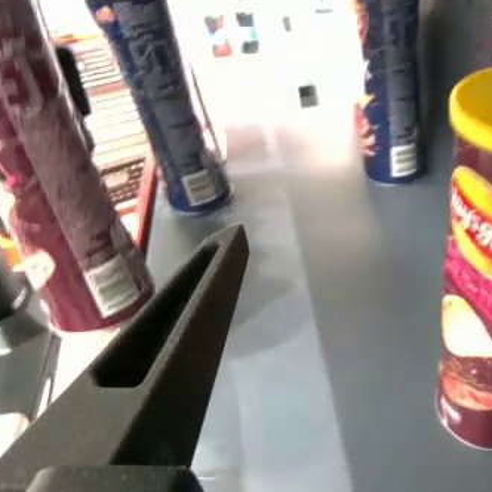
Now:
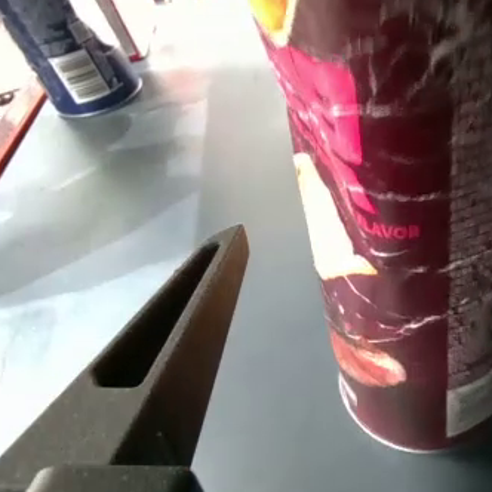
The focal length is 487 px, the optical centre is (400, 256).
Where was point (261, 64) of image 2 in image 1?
[322, 172]
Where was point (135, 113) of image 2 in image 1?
[232, 211]
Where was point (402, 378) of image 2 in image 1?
out of view
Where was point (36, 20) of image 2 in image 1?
[182, 152]
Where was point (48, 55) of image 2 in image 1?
[183, 174]
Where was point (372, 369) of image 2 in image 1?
[484, 401]
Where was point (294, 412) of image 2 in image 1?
[404, 429]
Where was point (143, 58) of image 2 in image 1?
[224, 163]
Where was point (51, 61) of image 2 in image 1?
[183, 178]
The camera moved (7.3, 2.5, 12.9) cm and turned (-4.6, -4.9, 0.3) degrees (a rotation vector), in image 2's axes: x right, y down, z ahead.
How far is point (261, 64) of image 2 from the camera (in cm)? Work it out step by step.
In image 1: (322, 172)
Lens distortion: small
Without the rotation = (322, 172) rotated by (4.6, 4.9, -0.3) degrees = (363, 132)
Shift in x = 363 - 261 = 102 px
Pixels from centre = 363 - 400 = -37 px
Depth = (focal length * move right - pixels from centre * move ahead) / shift = (487 * 7.3 - (-37) * 12.9) / 102 = (3555.1 - (-477.3)) / 102 = 4032.4 / 102 = 39.5 cm
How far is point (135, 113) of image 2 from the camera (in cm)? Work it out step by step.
In image 1: (232, 211)
Lens distortion: small
Without the rotation = (232, 211) rotated by (4.6, 4.9, -0.3) degrees = (276, 174)
Shift in x = 276 - 135 = 141 px
Pixels from centre = 276 - 400 = -124 px
Depth = (focal length * move right - pixels from centre * move ahead) / shift = (487 * 7.3 - (-124) * 12.9) / 141 = (3555.1 - (-1599.6)) / 141 = 5154.7 / 141 = 36.6 cm
